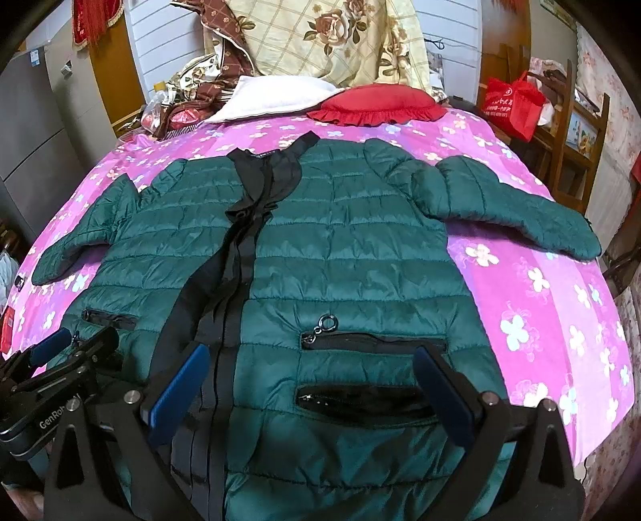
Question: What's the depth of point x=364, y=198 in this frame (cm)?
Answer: Maybe 28.1 cm.

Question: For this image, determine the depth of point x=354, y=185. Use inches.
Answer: Point x=354, y=185 sits about 11.9 in away.

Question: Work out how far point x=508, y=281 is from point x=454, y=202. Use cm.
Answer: Somewhere around 11.4 cm.

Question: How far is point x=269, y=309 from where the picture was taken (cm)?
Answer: Approximately 19.1 cm.

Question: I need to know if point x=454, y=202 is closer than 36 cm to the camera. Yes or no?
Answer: Yes

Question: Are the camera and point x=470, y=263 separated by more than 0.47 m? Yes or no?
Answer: No

